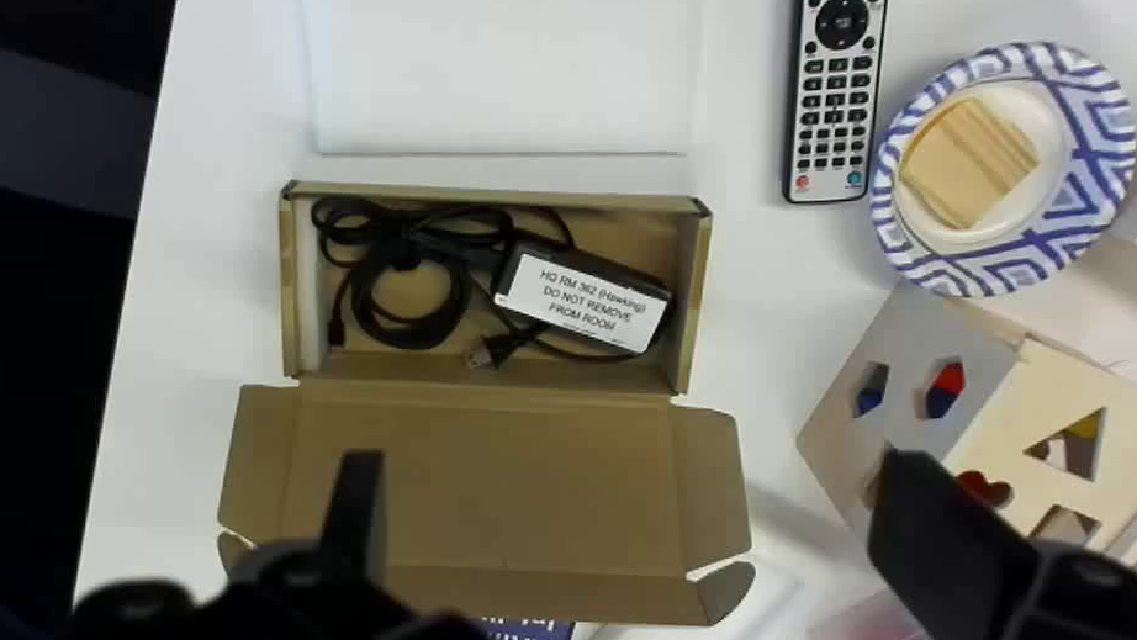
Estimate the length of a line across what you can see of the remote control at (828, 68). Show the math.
Physical size ≈ 4.9 cm
Edges: (794, 66), (878, 71)
Size in the image = √((878 - 794)² + (71 - 66)²) = 84 px
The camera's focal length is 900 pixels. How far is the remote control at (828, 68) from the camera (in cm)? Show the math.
Distance = focal length · physical size / size in the image = 900 · 4.9 / 84 = 52.5 cm
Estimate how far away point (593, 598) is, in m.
0.51
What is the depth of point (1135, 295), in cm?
59.3
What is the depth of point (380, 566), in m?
0.14
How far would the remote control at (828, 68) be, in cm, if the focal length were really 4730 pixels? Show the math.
Distance = focal length · physical size / size in the image = 4730 · 4.9 / 84 = 275.9 cm
